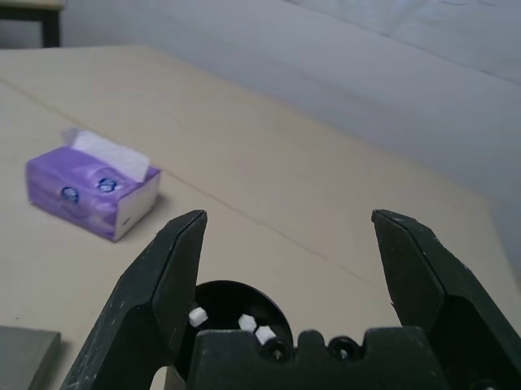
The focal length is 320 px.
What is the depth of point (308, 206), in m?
0.562
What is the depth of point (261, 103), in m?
0.951
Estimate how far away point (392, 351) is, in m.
0.061
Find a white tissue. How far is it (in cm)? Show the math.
Location: (125, 160)
Edge pixels: (101, 160), (110, 141)
Size in pixels = √((110 - 101)² + (160 - 141)²) = 21 px
Physical size ≈ 2.5 cm
Distance = focal length · physical size / size in pixels = 320 · 2.5 / 21 = 38.1 cm
